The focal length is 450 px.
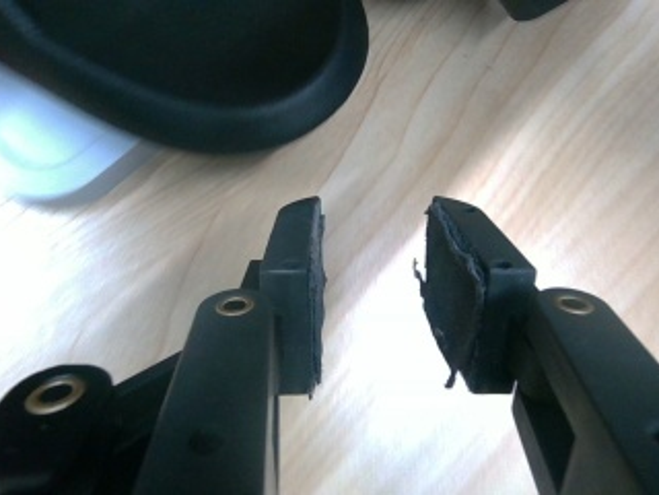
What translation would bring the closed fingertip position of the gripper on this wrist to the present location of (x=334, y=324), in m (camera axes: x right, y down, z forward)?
(-0.007, 0.030, 0.041)

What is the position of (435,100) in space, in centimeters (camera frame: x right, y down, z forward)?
(4.0, -5.6, 16.8)

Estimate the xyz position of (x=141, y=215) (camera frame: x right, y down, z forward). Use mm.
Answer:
(-60, -10, 145)

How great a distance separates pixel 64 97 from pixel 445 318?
0.110 meters

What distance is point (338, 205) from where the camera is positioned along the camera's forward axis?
0.156 metres

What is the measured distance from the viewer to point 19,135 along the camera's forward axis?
0.136 metres

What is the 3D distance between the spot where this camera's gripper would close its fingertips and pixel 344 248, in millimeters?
46

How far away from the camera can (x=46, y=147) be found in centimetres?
13.6

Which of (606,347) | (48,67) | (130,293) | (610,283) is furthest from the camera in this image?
(610,283)

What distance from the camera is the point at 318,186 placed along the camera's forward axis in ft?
0.510

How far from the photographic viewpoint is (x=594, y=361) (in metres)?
0.061

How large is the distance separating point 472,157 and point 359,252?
58 mm

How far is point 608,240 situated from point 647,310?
0.031 m

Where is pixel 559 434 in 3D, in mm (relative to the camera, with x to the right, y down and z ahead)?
(37, 30, 69)

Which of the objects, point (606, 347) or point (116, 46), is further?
point (116, 46)

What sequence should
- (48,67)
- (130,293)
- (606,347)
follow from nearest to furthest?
(606,347)
(48,67)
(130,293)

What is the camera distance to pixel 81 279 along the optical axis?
139 mm

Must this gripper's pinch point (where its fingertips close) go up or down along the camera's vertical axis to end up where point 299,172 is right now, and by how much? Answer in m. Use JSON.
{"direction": "up", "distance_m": 0.021}

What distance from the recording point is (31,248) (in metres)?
0.139

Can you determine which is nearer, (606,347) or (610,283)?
(606,347)

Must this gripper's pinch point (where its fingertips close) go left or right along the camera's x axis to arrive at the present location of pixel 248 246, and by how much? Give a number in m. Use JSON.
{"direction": "left", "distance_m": 0.035}

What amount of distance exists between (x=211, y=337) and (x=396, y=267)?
0.095 meters

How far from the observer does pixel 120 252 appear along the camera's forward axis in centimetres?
14.2

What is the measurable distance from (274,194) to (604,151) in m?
0.134

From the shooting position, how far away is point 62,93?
116mm

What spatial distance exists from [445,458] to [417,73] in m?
0.138
